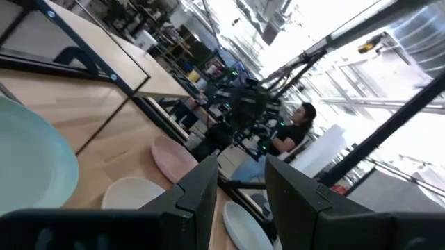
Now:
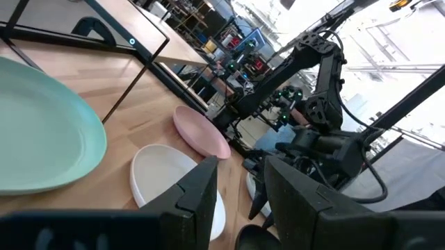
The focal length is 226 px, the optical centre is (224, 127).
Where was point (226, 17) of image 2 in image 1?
[211, 48]
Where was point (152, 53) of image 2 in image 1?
[133, 89]
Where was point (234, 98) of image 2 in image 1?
[216, 126]
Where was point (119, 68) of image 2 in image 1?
[100, 97]
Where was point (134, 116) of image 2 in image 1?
[111, 147]
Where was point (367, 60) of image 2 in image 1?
[341, 94]
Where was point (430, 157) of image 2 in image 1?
[401, 188]
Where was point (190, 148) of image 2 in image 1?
[166, 181]
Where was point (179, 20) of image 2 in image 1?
[165, 48]
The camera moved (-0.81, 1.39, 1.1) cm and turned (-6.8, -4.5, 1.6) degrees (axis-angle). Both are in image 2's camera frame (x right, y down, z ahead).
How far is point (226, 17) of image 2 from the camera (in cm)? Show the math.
In image 1: (211, 48)
Lens distortion: small
Without the rotation = (211, 48) rotated by (6.8, 4.5, -1.6) degrees = (226, 17)
Parallax in x = 226 - 226 = 0 px, too small to triangulate
Depth by eye ≈ 401.1 cm
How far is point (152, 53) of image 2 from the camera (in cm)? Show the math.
In image 1: (133, 89)
Lens distortion: small
Without the rotation = (133, 89) rotated by (6.8, 4.5, -1.6) degrees = (150, 65)
Parallax in y = 65 - 53 = 12 px
Pixels from centre = 65 - 127 = -62 px
Depth = (focal length · move down - pixels from centre · move ahead) / parallax = (226 · 1.39 - (-62) · 1.1) / 12 = (314.14 - (-68.2)) / 12 = 382.34 / 12 = 31.9 cm
